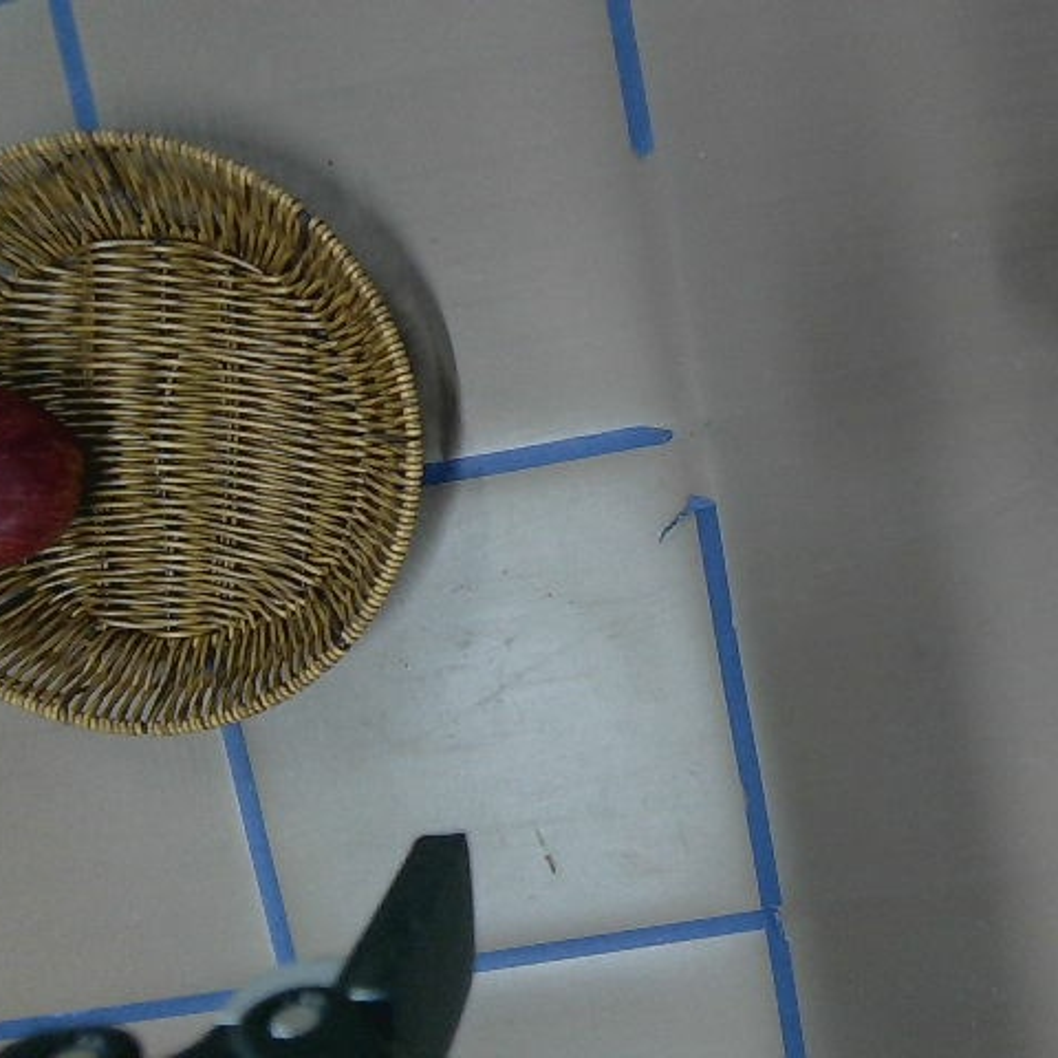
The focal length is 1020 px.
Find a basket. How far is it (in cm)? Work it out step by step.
Pixel: (155, 292)
Opposite edges: (195, 148), (195, 730)
Span in pixels = 730 - 148 = 582 px
Actual span ≈ 24.3 cm
Depth = focal length · actual span / span in pixels = 1020 · 24.3 / 582 = 42.6 cm
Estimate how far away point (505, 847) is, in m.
0.49
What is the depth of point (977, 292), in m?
0.45
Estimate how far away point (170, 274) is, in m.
0.45
